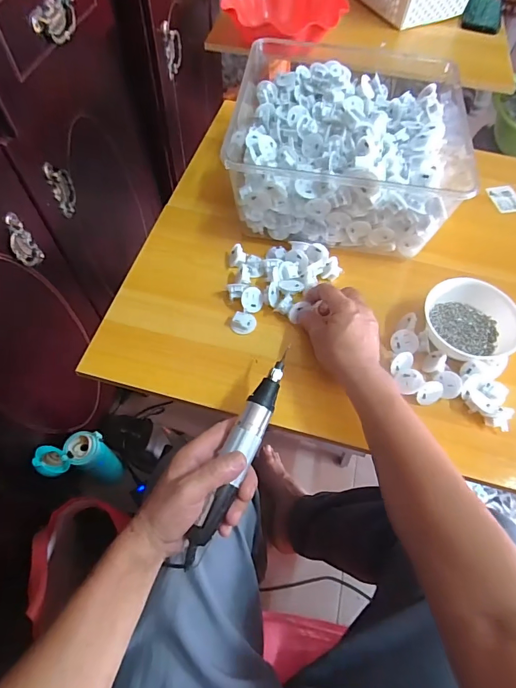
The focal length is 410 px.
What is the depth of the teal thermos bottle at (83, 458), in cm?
80.2
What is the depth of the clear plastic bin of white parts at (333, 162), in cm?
62.3
